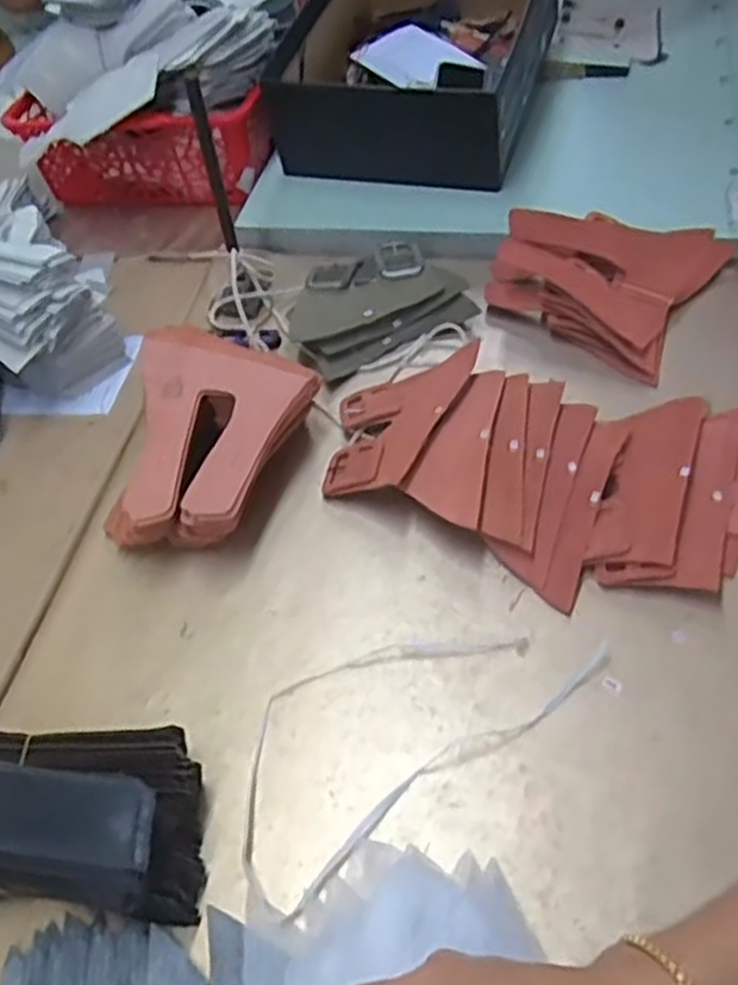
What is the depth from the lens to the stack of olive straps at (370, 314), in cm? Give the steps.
Edge pixels: (299, 357), (465, 280)
True size across the line of sight ~ 16.9 cm
Apparent size = sqrt((465 - 299)**2 + (357 - 280)**2) = 183 px
Focal length ~ 820 px
Distance = focal length * true size / apparent size = 820 * 16.9 / 183 = 75.7 cm
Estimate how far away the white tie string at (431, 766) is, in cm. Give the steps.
Edge pixels: (272, 915), (605, 646)
True size across the line of sight ~ 27.4 cm
Apparent size = sqrt((605 - 272)**2 + (915 - 646)**2) = 428 px
Distance = focal length * true size / apparent size = 820 * 27.4 / 428 = 52.5 cm
